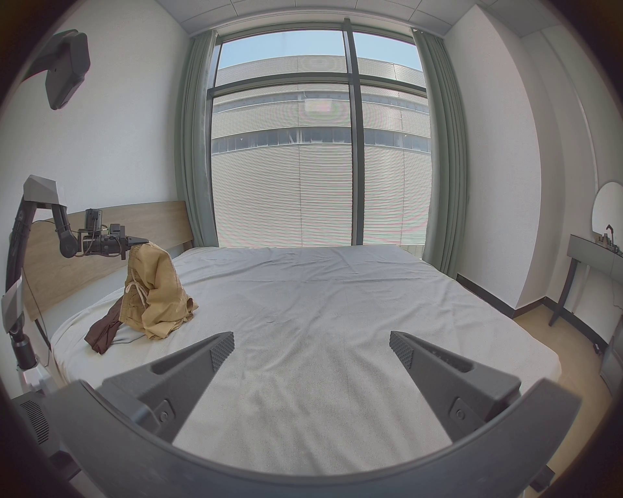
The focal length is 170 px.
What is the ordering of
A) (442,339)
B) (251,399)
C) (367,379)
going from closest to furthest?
1. (251,399)
2. (367,379)
3. (442,339)

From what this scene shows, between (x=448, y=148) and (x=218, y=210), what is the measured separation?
2297mm

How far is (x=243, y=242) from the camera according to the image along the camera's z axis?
63.34 inches

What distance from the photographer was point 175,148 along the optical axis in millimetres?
1202

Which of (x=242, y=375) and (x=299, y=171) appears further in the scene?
(x=299, y=171)

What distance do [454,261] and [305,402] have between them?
1.811 m

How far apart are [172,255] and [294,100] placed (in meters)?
1.823

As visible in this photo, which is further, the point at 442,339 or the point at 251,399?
the point at 442,339

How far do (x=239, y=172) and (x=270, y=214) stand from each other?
0.511 meters

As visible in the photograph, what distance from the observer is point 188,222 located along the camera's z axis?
1409 mm

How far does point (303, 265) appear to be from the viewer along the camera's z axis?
1.033 m

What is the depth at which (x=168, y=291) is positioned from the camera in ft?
1.579

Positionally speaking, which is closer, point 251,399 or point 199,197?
point 251,399

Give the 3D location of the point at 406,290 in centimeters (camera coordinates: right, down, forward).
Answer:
(42.9, 18.5, 68.0)

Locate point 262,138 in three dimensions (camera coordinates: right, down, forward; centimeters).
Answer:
(-45.3, -105.1, 138.1)

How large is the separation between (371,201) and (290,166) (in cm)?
80.1

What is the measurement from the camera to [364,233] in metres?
1.497

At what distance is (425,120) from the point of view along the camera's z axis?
1.222 meters

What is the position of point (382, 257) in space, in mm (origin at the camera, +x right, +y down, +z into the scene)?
(500, 58, 1123)

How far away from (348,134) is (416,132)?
68.7cm

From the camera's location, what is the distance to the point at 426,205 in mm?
1420

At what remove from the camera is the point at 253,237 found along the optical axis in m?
1.601

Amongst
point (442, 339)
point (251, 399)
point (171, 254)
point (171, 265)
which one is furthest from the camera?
point (171, 254)
